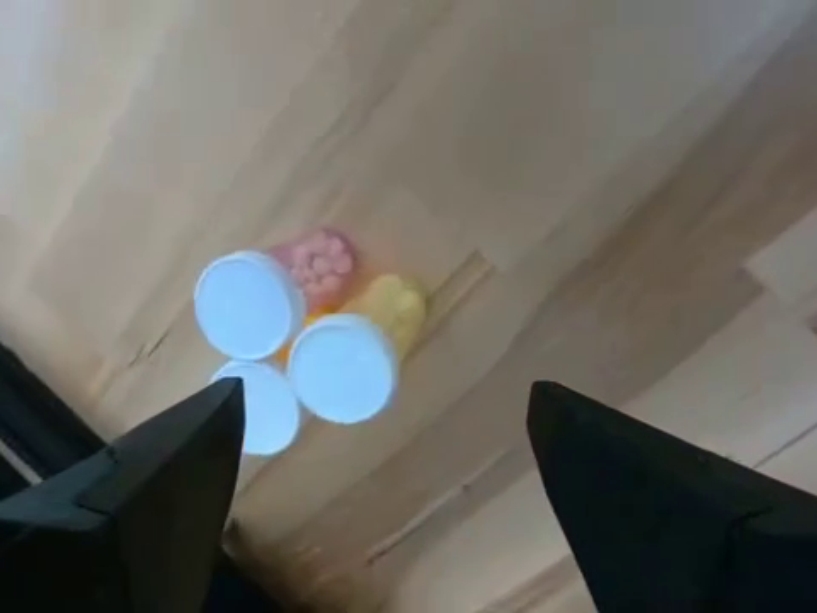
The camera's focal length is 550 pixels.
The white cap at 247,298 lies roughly 2 in from the fingertips.
